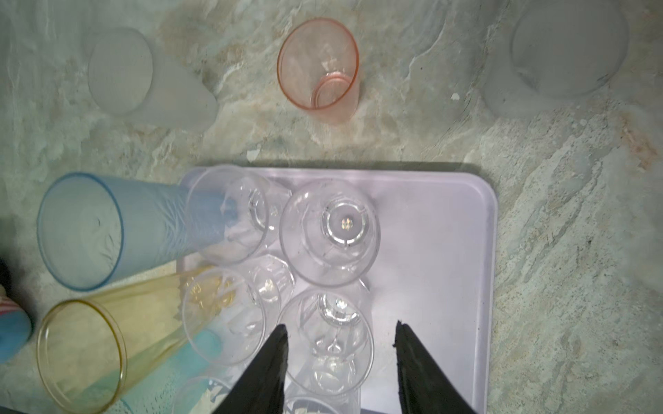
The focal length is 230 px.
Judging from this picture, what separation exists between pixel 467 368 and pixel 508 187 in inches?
7.34

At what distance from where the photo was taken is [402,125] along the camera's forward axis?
260mm

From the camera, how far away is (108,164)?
35.7 centimetres

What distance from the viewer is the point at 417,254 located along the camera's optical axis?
0.257 m

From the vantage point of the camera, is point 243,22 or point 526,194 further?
point 243,22

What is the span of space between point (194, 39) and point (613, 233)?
52.5cm

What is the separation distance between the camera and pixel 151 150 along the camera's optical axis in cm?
33.9

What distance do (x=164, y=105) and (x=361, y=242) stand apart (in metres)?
0.242

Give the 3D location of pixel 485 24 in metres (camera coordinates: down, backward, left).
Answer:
(-0.181, -0.238, -0.163)

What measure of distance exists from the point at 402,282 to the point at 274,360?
8.33 inches

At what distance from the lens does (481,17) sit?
0.783ft

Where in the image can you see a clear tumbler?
(326,345)

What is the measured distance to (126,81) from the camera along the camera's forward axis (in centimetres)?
22.4

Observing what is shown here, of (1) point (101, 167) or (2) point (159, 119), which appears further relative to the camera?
(1) point (101, 167)

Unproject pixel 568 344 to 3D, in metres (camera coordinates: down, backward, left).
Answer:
(0.131, -0.228, -0.240)

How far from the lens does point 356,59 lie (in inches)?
7.55

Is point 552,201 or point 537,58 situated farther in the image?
point 552,201

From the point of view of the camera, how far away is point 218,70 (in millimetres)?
311
